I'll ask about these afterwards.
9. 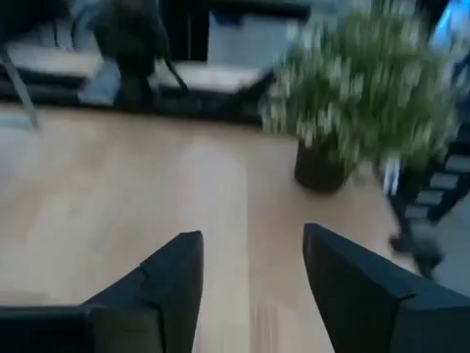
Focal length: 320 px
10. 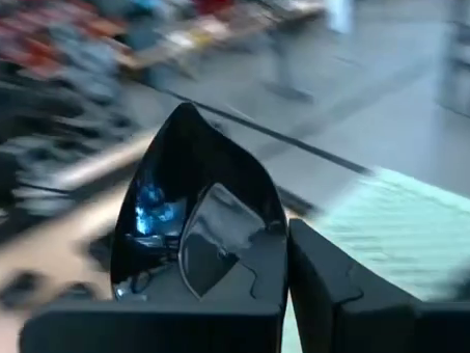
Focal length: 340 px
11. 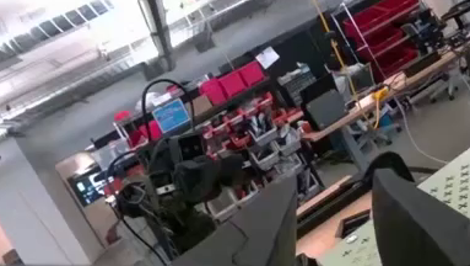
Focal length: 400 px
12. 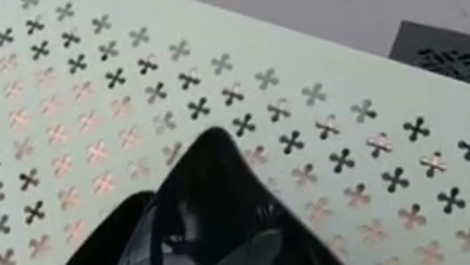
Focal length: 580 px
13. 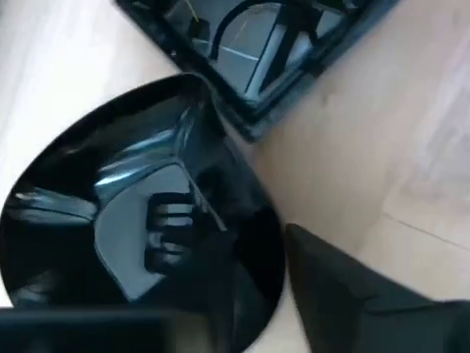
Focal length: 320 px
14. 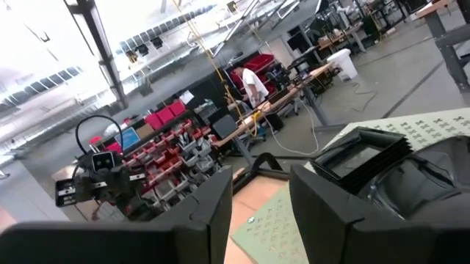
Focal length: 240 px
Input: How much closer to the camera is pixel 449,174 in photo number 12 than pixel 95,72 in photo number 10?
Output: 1.941 meters
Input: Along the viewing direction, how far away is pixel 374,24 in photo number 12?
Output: 1.343 meters
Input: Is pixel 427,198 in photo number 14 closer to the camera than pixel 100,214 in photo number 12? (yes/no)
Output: yes
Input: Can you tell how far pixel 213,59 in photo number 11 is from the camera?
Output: 4.869 meters
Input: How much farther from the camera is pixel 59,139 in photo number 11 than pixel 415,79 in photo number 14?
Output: 2.002 meters
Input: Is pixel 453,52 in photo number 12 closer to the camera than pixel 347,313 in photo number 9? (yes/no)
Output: no
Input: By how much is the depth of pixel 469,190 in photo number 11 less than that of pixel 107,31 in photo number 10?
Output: 1.961 meters
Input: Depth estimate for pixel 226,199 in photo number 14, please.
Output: 0.081 meters
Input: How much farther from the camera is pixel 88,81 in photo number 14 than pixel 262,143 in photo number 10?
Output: 1.331 meters
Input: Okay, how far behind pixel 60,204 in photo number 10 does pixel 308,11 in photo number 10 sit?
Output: 2.123 meters
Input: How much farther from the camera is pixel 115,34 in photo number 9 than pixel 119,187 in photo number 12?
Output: 0.217 meters
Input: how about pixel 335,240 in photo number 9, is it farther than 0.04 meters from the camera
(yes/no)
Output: yes
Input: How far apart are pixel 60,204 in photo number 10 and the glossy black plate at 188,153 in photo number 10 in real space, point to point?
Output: 0.629 meters
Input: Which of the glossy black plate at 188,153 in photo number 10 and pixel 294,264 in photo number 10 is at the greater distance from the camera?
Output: the glossy black plate at 188,153 in photo number 10
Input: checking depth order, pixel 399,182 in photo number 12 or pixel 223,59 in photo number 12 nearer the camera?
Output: pixel 399,182 in photo number 12
